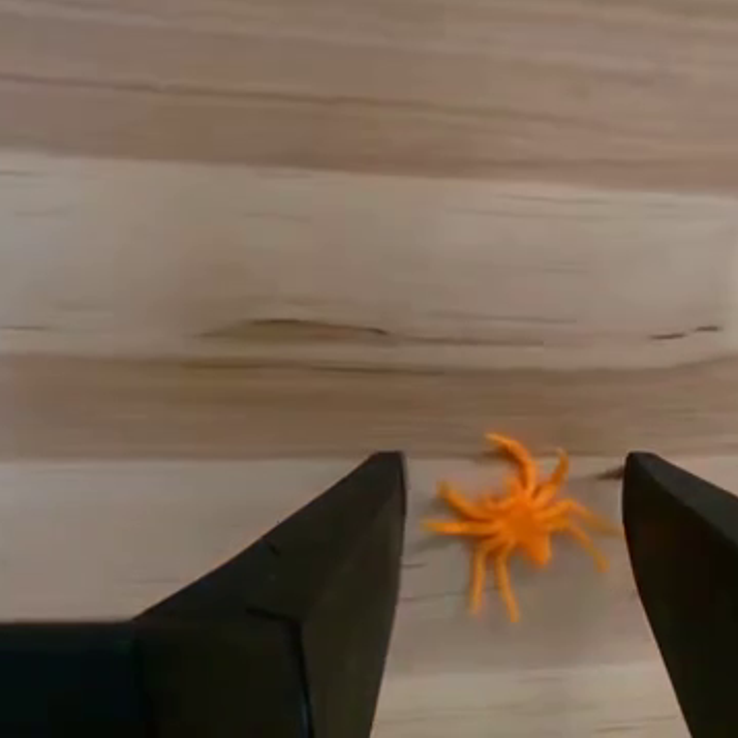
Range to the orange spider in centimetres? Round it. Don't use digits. Eleven centimetres
